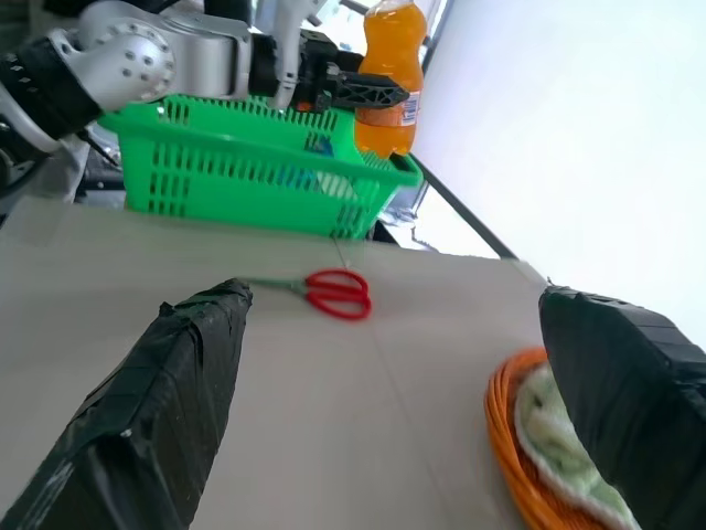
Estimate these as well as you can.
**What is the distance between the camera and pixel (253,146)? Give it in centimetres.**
47.7cm

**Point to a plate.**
Not in view

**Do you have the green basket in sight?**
Yep

